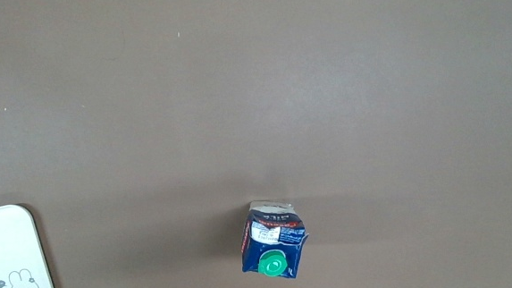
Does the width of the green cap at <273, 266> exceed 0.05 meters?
No.

